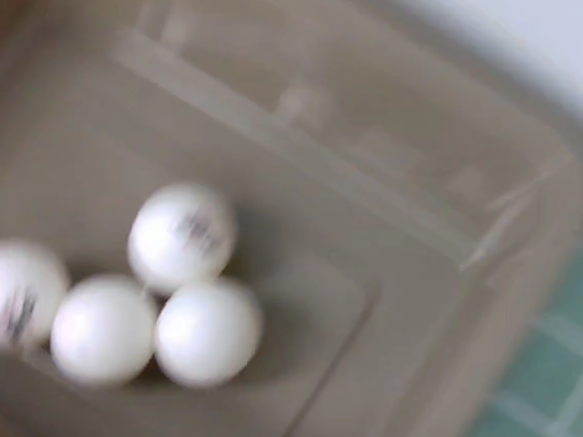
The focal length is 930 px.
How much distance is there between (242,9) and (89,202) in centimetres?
9.5

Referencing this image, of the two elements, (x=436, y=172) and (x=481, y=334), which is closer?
(x=481, y=334)

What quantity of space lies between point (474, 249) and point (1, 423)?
0.617 feet

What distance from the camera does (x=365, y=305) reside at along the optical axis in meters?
0.358

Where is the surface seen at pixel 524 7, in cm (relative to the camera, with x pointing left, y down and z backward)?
(-7.2, -6.6, -28.7)

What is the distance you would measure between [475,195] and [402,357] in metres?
0.070

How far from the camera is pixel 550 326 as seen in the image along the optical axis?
1.143 ft

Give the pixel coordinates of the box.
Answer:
[436,378]

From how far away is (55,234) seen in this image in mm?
382

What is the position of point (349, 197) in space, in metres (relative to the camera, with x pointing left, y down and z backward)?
(-0.023, -0.009, -0.369)

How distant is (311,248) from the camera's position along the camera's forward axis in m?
0.366

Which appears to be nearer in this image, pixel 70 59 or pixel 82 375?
pixel 82 375

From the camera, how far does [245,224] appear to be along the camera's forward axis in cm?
37.2

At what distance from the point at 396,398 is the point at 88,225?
0.449ft

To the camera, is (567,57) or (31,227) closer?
(567,57)

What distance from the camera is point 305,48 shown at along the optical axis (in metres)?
0.365

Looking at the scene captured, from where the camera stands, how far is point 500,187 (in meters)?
0.353

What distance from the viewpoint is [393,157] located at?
1.213 feet
